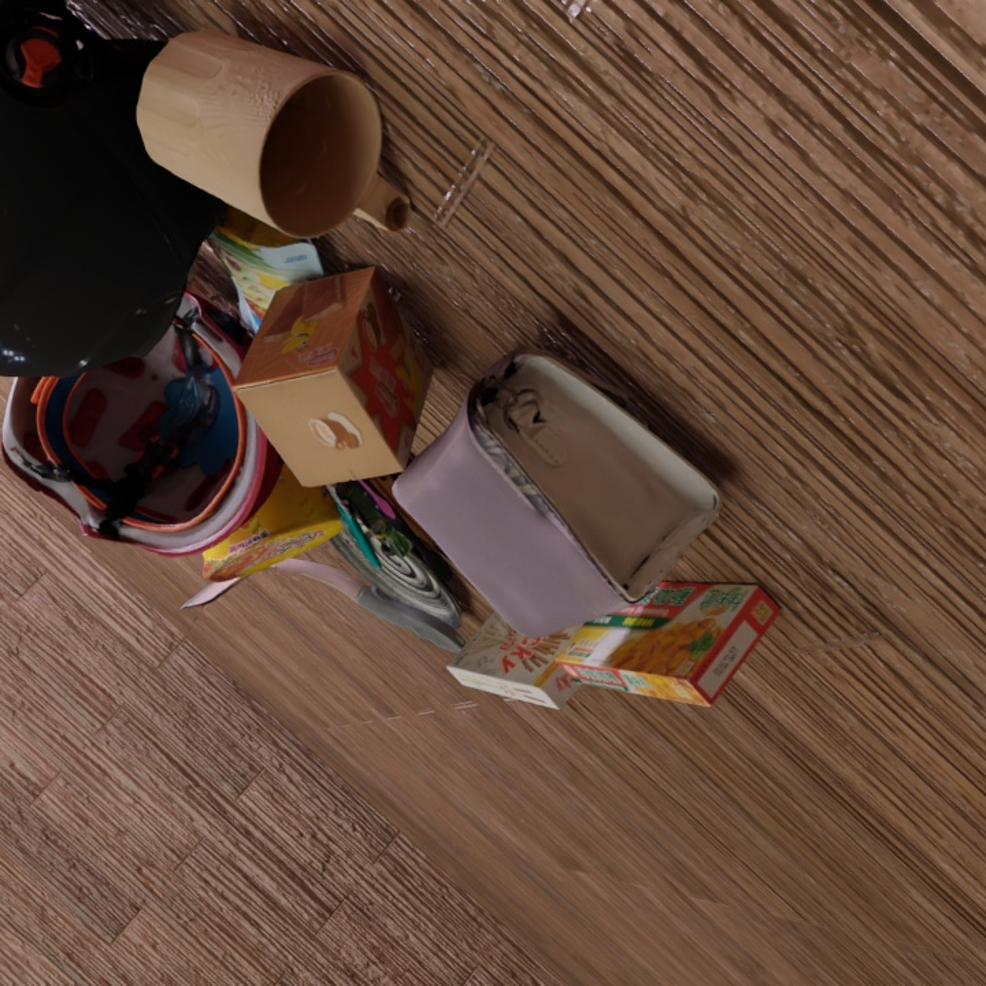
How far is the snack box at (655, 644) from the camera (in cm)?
80.7
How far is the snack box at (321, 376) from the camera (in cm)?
79.1
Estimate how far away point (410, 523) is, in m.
0.999
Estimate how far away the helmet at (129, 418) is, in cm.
100.1
